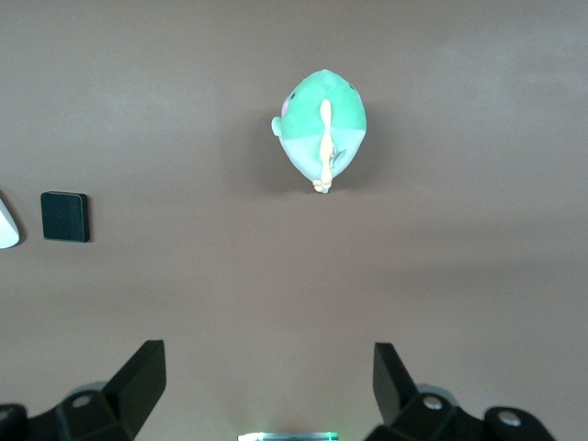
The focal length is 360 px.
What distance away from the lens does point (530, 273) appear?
0.604 meters

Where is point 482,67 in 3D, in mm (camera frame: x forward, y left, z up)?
(543, -287, 238)

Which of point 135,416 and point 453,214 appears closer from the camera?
point 135,416

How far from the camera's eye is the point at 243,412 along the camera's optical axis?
68.2 centimetres

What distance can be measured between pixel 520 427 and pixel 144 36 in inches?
25.44

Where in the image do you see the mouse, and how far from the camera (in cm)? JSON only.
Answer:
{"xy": [5, 225], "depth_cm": 61.1}

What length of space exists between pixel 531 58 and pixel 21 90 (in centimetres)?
81.0

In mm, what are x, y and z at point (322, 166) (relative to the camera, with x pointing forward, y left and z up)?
(416, -30, 64)

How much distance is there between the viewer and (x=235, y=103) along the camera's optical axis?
22.35 inches

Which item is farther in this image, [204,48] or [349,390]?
[349,390]

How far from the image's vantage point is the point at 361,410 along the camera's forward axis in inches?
26.45

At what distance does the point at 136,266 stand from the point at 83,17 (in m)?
0.409

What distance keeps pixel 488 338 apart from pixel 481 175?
0.293 metres

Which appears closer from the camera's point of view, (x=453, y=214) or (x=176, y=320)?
(x=453, y=214)

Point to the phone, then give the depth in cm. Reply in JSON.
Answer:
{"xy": [64, 216], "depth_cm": 60.2}

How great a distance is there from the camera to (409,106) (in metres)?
0.558

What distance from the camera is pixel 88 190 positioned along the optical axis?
0.606 metres

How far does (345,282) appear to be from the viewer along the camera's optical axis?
2.036 ft

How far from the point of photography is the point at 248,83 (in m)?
0.561
